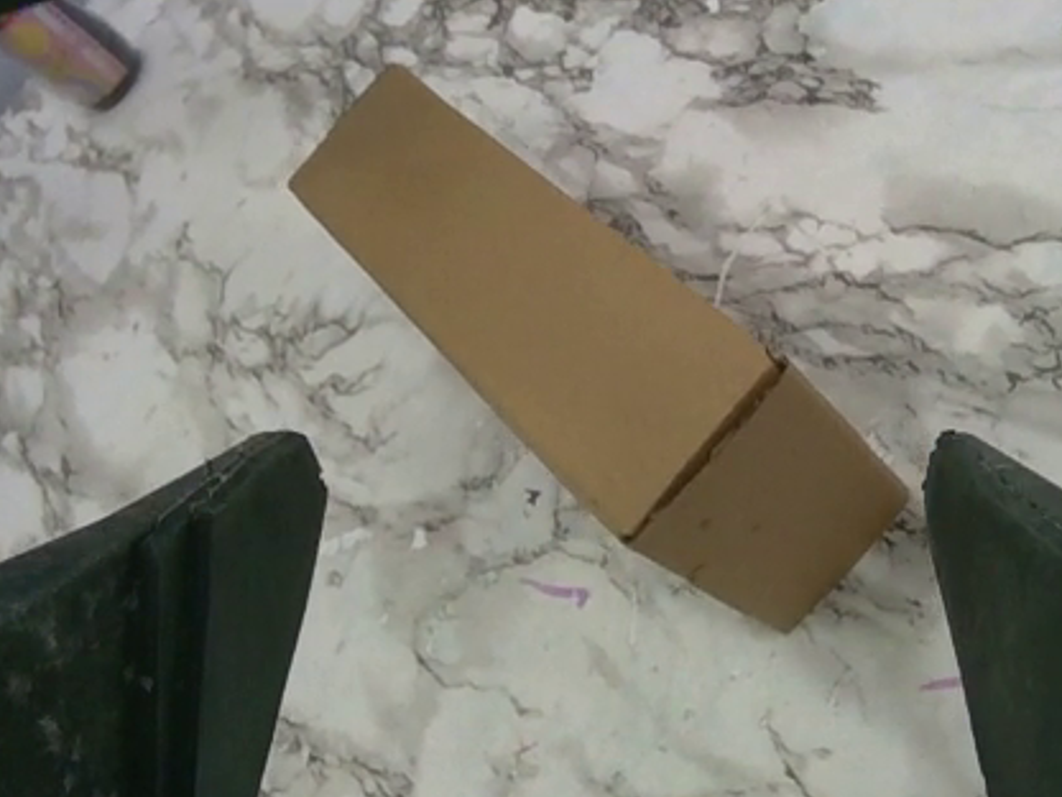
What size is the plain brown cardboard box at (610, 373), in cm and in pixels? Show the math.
Physical size ≈ 19.6 cm
Edge pixels: (324, 138), (849, 570)
Size in the image = sqrt((849 - 324)^2 + (570 - 138)^2) = 680 px
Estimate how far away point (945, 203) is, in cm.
33.4
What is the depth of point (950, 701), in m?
0.27
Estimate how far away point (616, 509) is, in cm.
23.3
